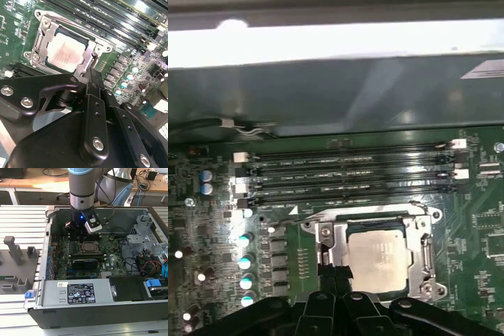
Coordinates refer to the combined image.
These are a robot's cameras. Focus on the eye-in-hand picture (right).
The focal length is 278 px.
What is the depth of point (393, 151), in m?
0.203
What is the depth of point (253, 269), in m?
0.199
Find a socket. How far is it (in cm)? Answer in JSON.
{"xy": [423, 245], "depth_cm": 19.7}
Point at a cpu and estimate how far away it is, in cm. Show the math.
Location: (377, 261)
Opposite edges: (378, 230), (380, 291)
Size in pixels = sqrt((380 - 378)^2 + (291 - 230)^2) = 61 px
Actual size: about 4.3 cm
Distance = focal length * actual size / size in pixels = 278 * 4.3 / 61 = 19.6 cm
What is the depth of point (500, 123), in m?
0.204
